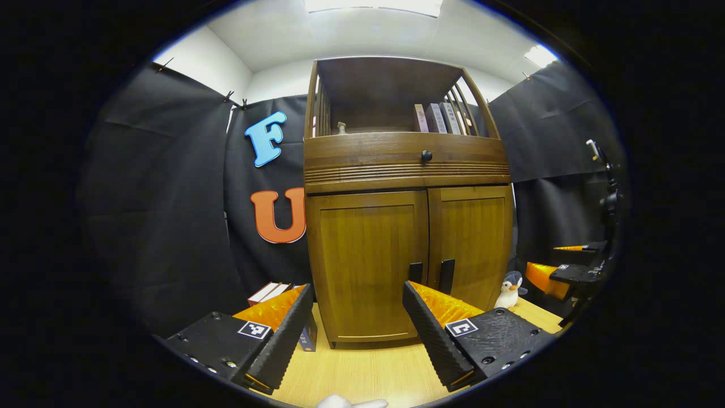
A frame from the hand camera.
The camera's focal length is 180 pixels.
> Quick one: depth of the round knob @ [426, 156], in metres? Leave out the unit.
0.37
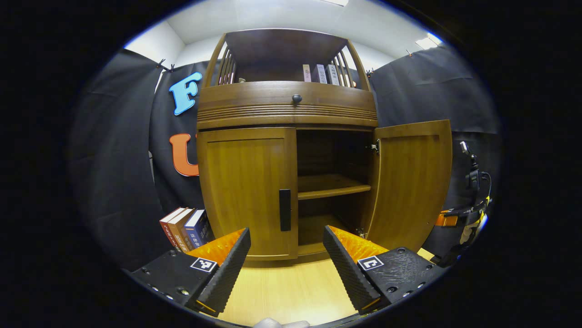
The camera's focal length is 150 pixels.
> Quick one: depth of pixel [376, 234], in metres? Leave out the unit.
0.39
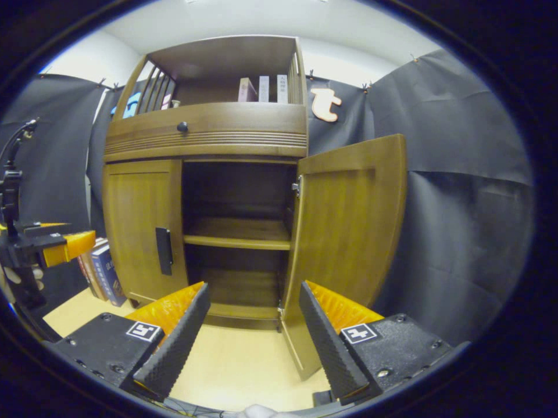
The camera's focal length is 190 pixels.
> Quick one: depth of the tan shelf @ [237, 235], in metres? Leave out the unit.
0.49
